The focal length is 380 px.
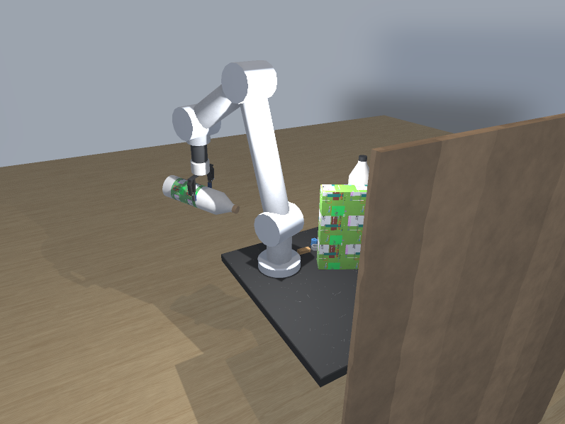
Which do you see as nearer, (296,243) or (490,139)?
(490,139)

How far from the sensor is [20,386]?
5.828ft

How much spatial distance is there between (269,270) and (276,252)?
62 mm

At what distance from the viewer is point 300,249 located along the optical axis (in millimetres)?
1349

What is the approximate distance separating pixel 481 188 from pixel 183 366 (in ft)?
5.497

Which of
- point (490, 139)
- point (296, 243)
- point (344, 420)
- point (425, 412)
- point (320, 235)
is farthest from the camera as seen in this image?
point (296, 243)

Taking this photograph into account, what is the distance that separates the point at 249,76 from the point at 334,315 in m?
0.694

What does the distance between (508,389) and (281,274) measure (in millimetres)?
828

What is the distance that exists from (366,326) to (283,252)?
1.832 ft

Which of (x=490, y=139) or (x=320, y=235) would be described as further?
(x=320, y=235)

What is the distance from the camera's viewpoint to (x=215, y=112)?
1.161m

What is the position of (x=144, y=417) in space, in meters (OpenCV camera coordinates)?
(-0.594, 0.886, 1.641)

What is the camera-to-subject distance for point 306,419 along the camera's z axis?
5.365ft

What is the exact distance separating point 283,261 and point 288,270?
0.034 m

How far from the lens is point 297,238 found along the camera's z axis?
144.8cm

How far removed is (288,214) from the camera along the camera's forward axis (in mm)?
1175

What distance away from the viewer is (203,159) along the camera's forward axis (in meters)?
1.326

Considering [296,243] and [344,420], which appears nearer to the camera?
[344,420]

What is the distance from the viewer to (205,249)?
9.449 ft

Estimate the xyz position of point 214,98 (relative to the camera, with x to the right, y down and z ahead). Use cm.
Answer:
(-20.4, -34.0, 113.6)

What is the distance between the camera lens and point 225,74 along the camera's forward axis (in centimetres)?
106.2

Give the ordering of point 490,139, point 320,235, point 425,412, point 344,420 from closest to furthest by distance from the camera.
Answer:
point 490,139
point 344,420
point 425,412
point 320,235

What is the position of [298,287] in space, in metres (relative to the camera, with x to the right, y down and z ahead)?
(0.048, 0.234, 1.176)
